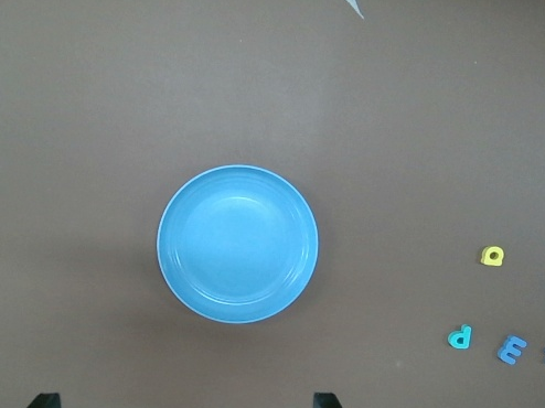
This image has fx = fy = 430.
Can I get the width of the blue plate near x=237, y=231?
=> Probably around 19 cm.
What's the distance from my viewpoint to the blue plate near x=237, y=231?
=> 54 cm or so.
